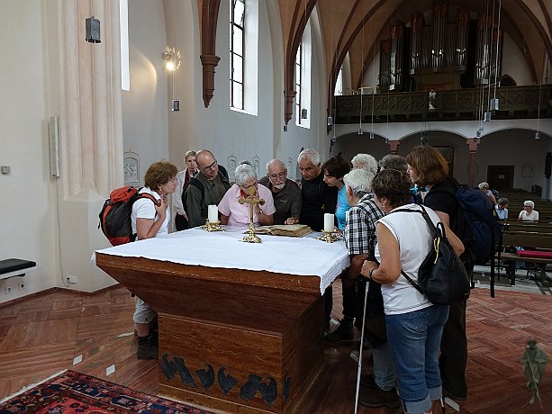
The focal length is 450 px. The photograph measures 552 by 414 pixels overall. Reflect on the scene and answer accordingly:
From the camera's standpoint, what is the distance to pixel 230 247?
3.12m

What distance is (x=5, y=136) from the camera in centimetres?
509

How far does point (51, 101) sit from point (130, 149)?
7.60 feet

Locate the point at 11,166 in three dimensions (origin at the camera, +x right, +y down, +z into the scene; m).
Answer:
(-3.03, -0.47, 5.17)

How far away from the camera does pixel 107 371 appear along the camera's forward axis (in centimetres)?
361

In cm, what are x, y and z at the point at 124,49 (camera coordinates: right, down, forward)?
(-255, -265, 761)

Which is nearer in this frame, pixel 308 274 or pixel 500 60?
pixel 308 274

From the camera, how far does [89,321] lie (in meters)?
4.76

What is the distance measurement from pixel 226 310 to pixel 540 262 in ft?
20.1

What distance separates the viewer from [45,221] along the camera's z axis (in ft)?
18.6

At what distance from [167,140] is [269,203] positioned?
17.3ft

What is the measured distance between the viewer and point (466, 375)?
362cm

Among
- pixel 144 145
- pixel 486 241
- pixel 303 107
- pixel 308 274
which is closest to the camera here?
pixel 308 274

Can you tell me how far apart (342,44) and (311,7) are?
14.6 ft

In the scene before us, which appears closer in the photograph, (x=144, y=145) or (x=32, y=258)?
(x=32, y=258)

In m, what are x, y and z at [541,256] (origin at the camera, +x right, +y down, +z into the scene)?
(4.17, 0.79, 7.10)

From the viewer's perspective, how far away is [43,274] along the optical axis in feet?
18.6

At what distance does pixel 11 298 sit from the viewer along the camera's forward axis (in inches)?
207

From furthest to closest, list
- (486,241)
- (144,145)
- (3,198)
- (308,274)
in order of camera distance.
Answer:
(144,145)
(3,198)
(486,241)
(308,274)

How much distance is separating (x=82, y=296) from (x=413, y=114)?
15.2m

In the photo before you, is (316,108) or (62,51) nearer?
(62,51)

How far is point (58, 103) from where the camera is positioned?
5512 mm

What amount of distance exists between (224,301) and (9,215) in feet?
12.3
